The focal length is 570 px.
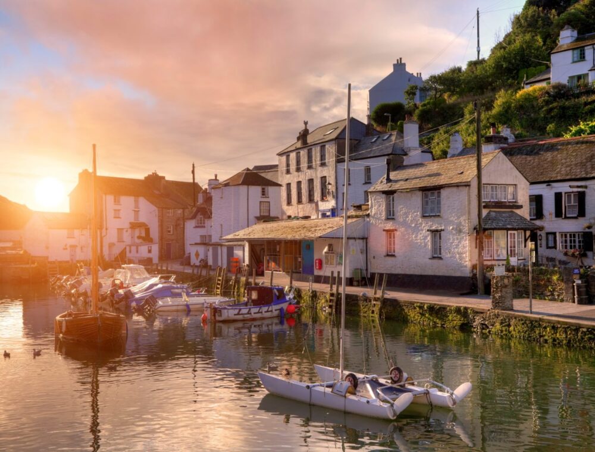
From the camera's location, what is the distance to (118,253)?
7919 cm

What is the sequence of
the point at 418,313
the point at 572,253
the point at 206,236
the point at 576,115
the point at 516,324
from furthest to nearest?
1. the point at 206,236
2. the point at 576,115
3. the point at 572,253
4. the point at 418,313
5. the point at 516,324

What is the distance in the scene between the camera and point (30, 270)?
222 feet

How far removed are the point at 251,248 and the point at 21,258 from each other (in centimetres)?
3330

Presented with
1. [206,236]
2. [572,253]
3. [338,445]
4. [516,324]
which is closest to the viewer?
[338,445]

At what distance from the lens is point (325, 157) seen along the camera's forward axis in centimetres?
6041

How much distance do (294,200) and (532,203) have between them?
95.6ft

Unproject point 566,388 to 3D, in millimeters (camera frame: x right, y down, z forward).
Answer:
(8843, 5337, 18906)

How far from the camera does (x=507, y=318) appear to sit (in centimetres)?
2628

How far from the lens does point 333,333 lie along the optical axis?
101ft

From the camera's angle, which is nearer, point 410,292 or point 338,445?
point 338,445

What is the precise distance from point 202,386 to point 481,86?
2569 inches

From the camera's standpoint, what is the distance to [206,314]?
3612 centimetres

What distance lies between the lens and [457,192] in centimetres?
3488

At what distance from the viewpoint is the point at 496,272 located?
89.7 feet

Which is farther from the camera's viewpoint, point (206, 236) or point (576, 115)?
point (206, 236)

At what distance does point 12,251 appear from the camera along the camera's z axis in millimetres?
72062

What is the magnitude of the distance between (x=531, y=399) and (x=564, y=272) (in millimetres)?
13293

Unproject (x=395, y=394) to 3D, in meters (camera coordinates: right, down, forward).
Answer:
(2.96, 5.09, 17.34)

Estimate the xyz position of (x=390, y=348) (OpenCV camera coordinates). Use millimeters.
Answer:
(4218, 5538, 26016)

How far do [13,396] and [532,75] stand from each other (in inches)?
2663

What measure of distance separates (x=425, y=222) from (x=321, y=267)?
9.81m

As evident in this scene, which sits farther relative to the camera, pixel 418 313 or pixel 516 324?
pixel 418 313
